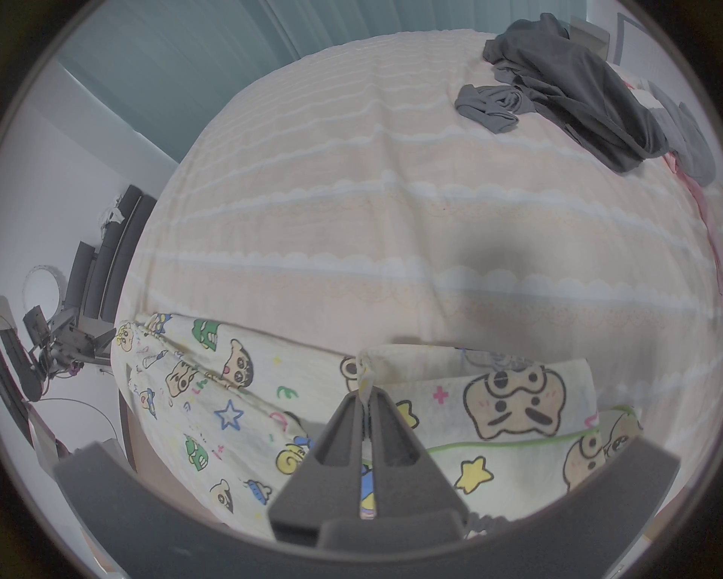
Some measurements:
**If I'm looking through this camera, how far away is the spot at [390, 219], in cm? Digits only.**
14.6

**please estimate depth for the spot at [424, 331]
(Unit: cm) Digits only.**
11.7

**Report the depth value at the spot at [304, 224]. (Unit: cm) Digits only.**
17.3

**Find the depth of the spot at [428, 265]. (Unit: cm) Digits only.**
12.8

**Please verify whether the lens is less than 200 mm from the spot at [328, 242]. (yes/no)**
Yes

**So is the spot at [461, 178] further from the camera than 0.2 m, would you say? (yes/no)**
No

